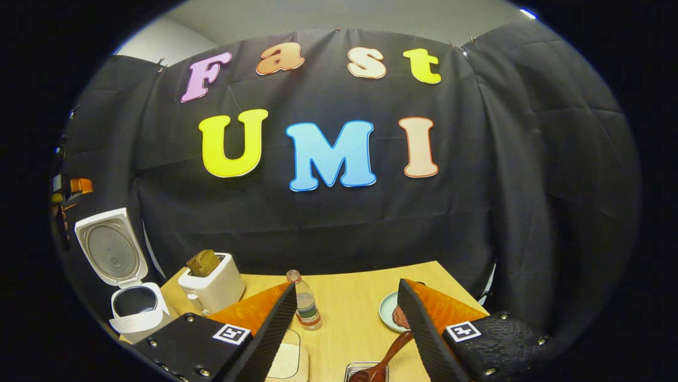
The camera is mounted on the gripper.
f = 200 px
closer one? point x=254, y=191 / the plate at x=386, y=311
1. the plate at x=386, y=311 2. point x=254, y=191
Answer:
1
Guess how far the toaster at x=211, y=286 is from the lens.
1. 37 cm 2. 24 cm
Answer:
1
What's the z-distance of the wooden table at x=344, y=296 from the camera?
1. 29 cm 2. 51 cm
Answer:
2
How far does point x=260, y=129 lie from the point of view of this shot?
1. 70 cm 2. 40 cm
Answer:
1
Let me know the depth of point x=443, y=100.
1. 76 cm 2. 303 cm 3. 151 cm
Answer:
1
